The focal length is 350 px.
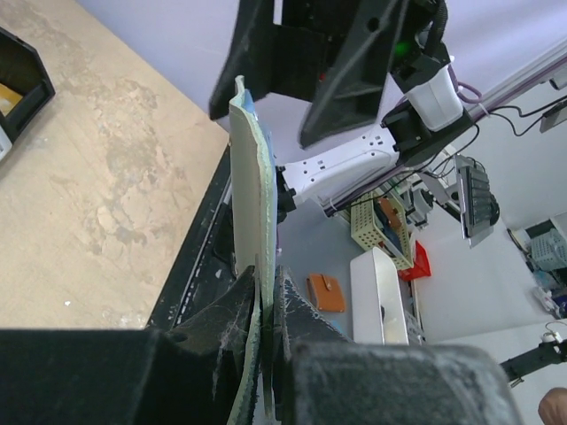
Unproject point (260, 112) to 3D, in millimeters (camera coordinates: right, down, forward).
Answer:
(-67, -249, 829)

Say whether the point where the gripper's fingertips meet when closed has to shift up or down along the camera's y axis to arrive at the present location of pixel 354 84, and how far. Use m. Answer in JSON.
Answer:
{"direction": "up", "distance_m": 0.107}

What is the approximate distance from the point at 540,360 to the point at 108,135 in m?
1.10

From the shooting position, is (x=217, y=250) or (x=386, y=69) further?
(x=217, y=250)

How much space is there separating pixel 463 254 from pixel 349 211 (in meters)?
2.34

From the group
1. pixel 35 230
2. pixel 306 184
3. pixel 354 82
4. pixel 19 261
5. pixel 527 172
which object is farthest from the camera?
pixel 527 172

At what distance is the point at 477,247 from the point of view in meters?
2.89

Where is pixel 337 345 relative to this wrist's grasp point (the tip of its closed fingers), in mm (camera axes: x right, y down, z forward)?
(13, -12, -115)

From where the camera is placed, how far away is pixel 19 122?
0.43 metres

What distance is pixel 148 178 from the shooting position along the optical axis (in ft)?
1.90

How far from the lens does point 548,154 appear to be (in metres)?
2.38

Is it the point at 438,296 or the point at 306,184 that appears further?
the point at 438,296

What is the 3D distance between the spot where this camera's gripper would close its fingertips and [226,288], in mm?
456

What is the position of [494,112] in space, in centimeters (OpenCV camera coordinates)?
(44.4, -22.0, 73.1)

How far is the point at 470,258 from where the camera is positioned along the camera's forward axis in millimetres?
2878

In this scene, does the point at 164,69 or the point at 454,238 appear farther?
the point at 454,238

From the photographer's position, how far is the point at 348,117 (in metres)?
0.23

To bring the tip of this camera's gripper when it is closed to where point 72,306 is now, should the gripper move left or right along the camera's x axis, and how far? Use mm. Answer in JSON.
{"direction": "left", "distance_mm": 247}

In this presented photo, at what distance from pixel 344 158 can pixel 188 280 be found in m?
0.32

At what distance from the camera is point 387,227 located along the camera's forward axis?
107.2cm

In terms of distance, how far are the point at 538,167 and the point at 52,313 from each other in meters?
2.97

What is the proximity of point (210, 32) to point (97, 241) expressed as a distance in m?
0.50

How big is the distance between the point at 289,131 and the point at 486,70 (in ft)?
1.47

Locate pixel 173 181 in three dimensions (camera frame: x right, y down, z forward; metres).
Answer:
(-0.206, -0.060, 0.618)

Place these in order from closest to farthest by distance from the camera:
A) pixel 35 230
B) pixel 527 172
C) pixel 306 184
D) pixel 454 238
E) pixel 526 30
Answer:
pixel 35 230 → pixel 306 184 → pixel 526 30 → pixel 527 172 → pixel 454 238

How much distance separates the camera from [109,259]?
46.4cm

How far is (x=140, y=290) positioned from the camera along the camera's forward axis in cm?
47.4
